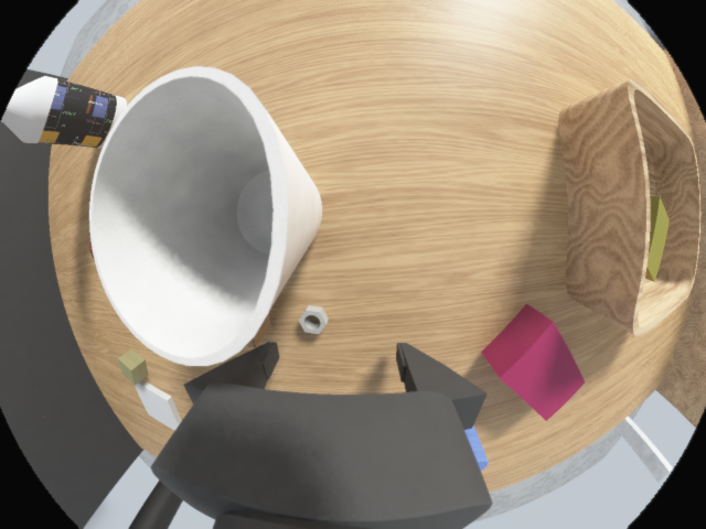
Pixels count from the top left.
Query: If I'm looking through this camera, how far away is the tile at (x=159, y=405)? Reply in plain English.
Result: Somewhere near 194 millimeters.
Query: Which would the camera see as farther away: the cup at (x=199, y=215) or the nut at (x=310, y=325)? Reply in plain English.
Result: My answer is the nut.
Query: depth of the cube at (x=132, y=366)
Reply in plain English.
Result: Depth: 168 millimeters.
